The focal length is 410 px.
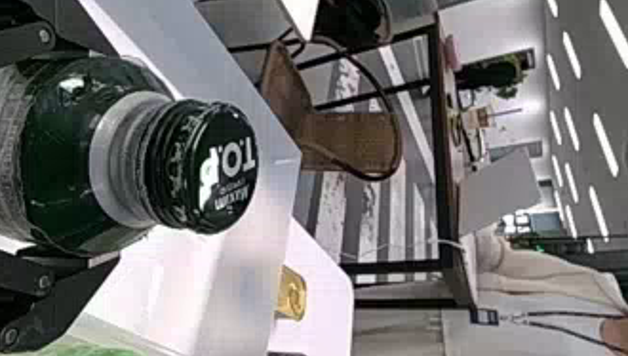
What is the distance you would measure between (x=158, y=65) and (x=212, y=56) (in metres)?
0.06

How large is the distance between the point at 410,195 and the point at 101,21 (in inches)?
188.06

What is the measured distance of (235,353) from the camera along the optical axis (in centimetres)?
38.7

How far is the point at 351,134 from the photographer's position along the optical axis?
1.67 meters

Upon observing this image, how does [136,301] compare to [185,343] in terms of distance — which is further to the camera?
[185,343]

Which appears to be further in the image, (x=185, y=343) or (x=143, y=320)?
(x=185, y=343)

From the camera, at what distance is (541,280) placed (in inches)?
59.04

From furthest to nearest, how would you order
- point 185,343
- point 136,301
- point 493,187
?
point 493,187, point 185,343, point 136,301

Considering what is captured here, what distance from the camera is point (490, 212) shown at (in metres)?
1.21

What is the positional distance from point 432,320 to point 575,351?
42.6 centimetres

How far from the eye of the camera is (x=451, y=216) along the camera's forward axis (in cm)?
127.6

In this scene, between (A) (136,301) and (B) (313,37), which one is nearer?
(A) (136,301)

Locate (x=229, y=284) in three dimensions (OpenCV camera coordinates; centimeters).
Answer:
(-8.9, 11.2, 43.3)

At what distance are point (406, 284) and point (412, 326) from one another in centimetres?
16.7

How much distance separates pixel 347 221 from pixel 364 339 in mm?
1582

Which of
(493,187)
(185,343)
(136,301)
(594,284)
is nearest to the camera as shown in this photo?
(136,301)

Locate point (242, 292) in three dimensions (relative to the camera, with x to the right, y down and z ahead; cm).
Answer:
(-7.3, 11.6, 42.1)

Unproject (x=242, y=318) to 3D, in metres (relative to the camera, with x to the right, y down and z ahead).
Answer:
(-0.070, 0.137, 0.405)

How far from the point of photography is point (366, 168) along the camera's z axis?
153.9 centimetres

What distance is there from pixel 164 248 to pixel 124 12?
22.5 centimetres

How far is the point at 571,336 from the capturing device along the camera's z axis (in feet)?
4.50

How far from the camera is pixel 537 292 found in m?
1.47

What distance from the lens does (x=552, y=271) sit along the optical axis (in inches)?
59.88
